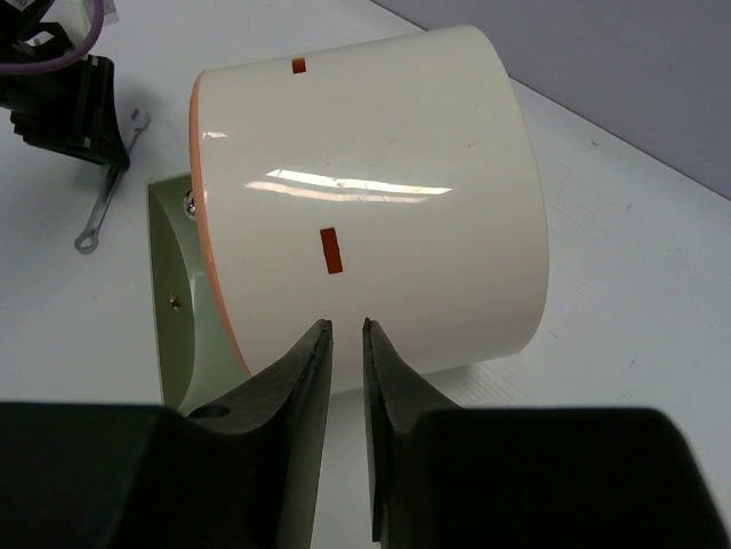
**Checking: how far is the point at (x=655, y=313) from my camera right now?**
0.430 m.

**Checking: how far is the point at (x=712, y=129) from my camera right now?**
0.415 m.

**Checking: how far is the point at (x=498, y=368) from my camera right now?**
0.425 m.

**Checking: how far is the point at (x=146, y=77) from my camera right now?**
0.567 m.

